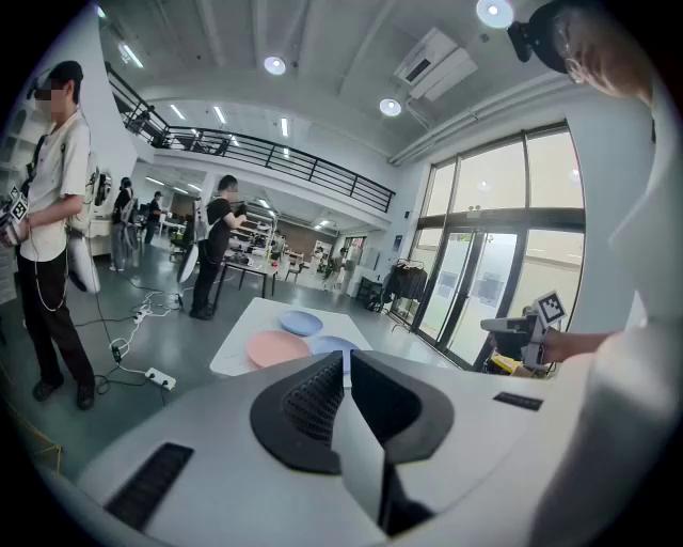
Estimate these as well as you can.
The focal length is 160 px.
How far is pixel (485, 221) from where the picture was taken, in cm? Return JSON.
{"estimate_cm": 235.3}

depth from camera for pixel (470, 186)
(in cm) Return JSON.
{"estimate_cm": 275.2}

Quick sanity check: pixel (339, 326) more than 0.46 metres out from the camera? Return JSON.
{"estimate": true}

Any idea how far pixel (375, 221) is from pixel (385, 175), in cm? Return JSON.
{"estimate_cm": 170.4}

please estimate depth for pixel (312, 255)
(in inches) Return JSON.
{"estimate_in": 256.8}

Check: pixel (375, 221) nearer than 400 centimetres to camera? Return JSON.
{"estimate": false}

